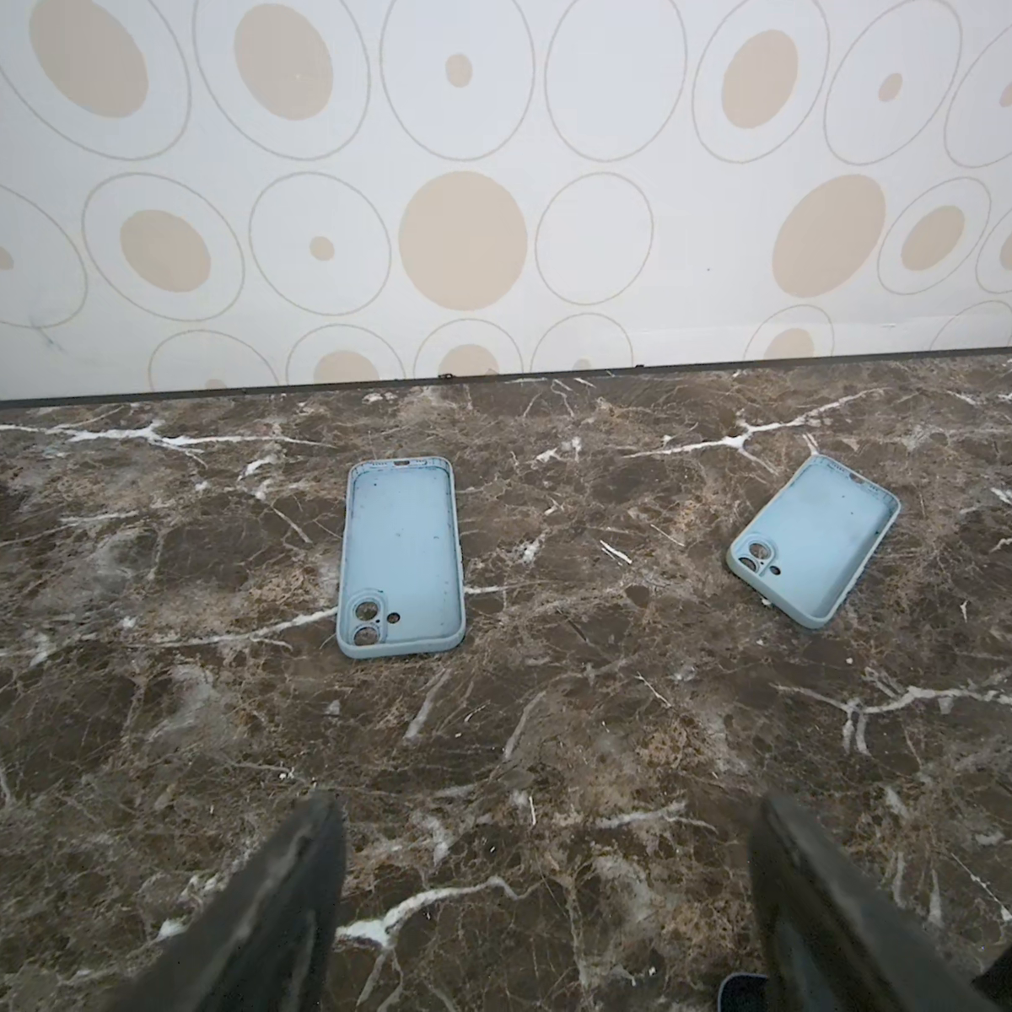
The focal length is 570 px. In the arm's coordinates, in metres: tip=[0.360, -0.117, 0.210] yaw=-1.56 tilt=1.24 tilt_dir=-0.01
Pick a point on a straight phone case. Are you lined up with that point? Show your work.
Straight phone case: pixel (400, 561)
Going straight down, the gripper lands at: (503, 993)
Error right in the image ≈ -0.076 m
Error up in the image ≈ 0.207 m
Image right, in the arm's axes = (cos(yaw), sin(yaw)) = (cos(-1.56), sin(-1.56)) = (0.011, -1.000)
Image up, in the arm's axes = (-sin(yaw), cos(yaw)) = (1.000, 0.011)
Move = error right × image right + error up × image up = -0.076 × (0.011, -1.000) + 0.207 × (1.000, 0.011) = (0.206, 0.078) m
Target = tip + move = (0.360, -0.117) + (0.206, 0.078) = (0.566, -0.039) m
Distance to move = √(0.206² + 0.078²) = 0.220 m
Lined up (within 0.02 m)? 0.220 ≥ 0.02, so no
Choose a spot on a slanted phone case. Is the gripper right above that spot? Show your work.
Slanted phone case: pixel (815, 540)
Going straight down, the gripper lands at: (503, 993)
Error right in the image ≈ 0.216 m
Error up in the image ≈ 0.237 m
Image right, in the arm's axes = (cos(yaw), sin(yaw)) = (cos(-1.56), sin(-1.56)) = (0.011, -1.000)
Image up, in the arm's axes = (-sin(yaw), cos(yaw)) = (1.000, 0.011)
Move = error right × image right + error up × image up = 0.216 × (0.011, -1.000) + 0.237 × (1.000, 0.011) = (0.239, -0.213) m
Target = tip + move = (0.360, -0.117) + (0.239, -0.213) = (0.599, -0.330) m
Distance to move = √(0.239² + (-0.213)²) = 0.320 m
Lined up (within 0.02 m)? 0.320 ≥ 0.02, so no
